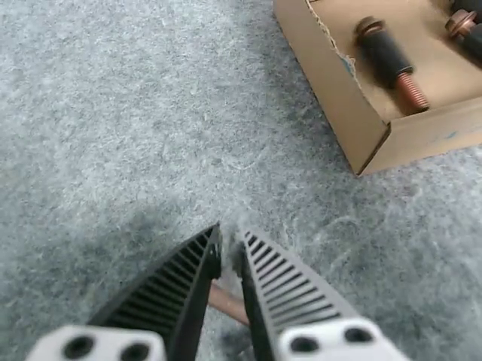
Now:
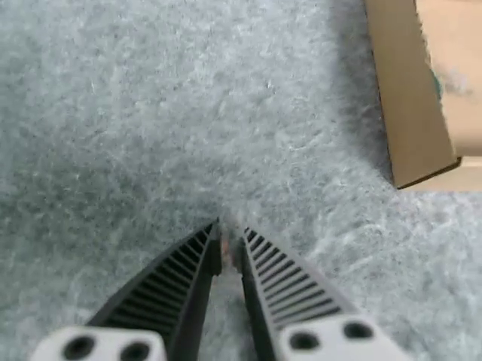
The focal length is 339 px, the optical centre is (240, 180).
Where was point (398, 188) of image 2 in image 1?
[357, 174]
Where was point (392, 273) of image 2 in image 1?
[376, 261]
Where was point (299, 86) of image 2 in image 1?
[235, 109]
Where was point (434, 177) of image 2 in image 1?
[378, 150]
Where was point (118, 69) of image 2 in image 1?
[63, 147]
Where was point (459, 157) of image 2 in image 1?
[388, 123]
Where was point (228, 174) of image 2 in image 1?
[185, 211]
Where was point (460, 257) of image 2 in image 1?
[445, 223]
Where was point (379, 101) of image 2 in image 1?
[315, 100]
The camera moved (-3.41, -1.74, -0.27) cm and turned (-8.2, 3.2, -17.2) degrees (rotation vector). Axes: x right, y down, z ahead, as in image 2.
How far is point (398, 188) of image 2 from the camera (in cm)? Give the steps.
Same point in image 1: (357, 174)
Lens distortion: small
Corrected for the turn = (357, 174) rotated by (8.2, -3.2, 17.2) degrees = (341, 158)
Disparity in x = 341 - 398 = -57 px
Pixels from centre = 341 - 240 = 101 px
Depth = (focal length * move right - pixels from centre * move ahead) / disparity = (339 * (-3.41) - 101 * (-0.27)) / (-57) = (-1155.99 - (-27.27)) / (-57) = -1128.72 / (-57) = 19.8 cm
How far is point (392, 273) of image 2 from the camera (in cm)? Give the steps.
Same point in image 1: (376, 261)
Lens distortion: small
Corrected for the turn = (376, 261) rotated by (8.2, -3.2, 17.2) degrees = (330, 243)
Disparity in x = 330 - 392 = -62 px
Pixels from centre = 330 - 240 = 90 px
Depth = (focal length * move right - pixels from centre * move ahead) / disparity = (339 * (-3.41) - 90 * (-0.27)) / (-62) = (-1155.99 - (-24.3)) / (-62) = -1131.69 / (-62) = 18.3 cm
